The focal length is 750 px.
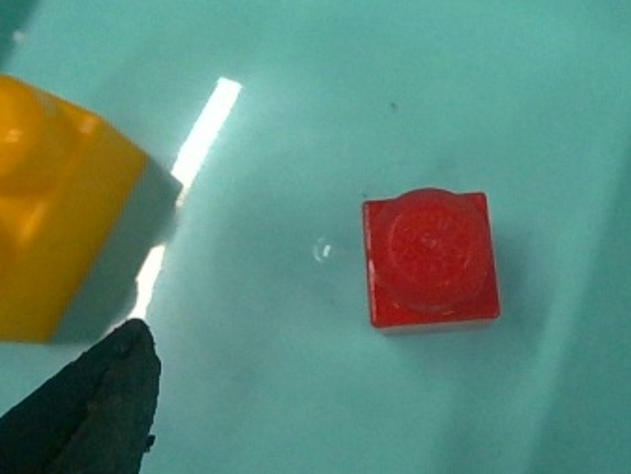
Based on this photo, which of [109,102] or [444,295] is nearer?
[444,295]

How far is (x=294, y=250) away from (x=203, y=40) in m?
0.070

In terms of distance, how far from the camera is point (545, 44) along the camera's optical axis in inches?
8.33

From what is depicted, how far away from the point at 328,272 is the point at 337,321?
0.014 m

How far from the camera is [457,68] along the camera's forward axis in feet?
0.703

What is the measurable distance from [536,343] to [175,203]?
0.355 feet

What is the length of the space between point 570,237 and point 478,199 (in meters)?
0.056

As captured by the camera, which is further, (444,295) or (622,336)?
(622,336)

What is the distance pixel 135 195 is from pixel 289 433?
0.261 feet

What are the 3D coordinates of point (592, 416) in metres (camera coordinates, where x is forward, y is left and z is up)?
(0.196, -0.073, -0.048)

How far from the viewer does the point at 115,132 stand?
200 millimetres

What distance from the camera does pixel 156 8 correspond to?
230 millimetres

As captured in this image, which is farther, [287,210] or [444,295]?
[287,210]

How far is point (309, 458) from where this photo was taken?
0.205 meters

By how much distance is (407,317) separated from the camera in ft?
0.565

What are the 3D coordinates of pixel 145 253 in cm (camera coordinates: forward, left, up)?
(21.9, 4.8, -0.4)

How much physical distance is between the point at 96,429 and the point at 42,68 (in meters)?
0.173

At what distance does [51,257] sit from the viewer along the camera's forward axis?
0.639 feet

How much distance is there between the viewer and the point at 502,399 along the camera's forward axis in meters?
0.200

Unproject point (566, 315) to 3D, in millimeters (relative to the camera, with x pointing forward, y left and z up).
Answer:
(201, -68, -22)

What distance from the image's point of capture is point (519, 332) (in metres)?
0.202
